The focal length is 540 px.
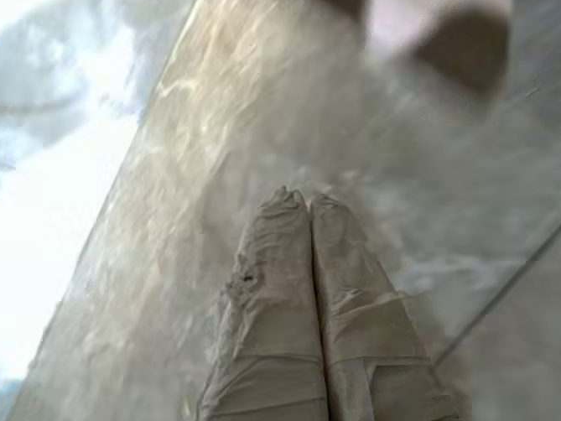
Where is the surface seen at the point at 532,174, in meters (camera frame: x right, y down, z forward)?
(0.082, -0.012, 0.179)

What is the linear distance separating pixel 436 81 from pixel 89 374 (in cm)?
42.6

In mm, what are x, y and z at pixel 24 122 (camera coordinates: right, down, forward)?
(-265, -91, 551)

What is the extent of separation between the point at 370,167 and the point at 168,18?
1.248 feet

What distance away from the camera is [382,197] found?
0.766ft

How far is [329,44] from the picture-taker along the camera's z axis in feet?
1.014

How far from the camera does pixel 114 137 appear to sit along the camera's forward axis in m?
0.598

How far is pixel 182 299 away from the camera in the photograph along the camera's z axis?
14.68 inches

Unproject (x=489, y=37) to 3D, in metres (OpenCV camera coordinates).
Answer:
(0.080, -0.066, 0.212)

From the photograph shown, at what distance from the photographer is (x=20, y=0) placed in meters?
0.490

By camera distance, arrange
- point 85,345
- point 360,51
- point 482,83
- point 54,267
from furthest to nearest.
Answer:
point 54,267 > point 85,345 > point 360,51 > point 482,83

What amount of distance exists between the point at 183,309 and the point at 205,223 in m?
0.062

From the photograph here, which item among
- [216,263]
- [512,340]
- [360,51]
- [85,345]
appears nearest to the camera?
[512,340]

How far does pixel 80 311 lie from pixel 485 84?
20.26 inches

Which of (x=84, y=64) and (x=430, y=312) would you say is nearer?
(x=430, y=312)

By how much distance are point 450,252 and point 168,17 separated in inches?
17.59

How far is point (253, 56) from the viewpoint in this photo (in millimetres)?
395

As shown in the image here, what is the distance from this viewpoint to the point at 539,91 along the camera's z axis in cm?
18.6

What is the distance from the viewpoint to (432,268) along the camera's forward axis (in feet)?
0.656

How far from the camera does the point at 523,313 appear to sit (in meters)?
0.166

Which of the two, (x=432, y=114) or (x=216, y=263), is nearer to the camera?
(x=432, y=114)

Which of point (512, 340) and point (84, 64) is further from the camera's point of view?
point (84, 64)
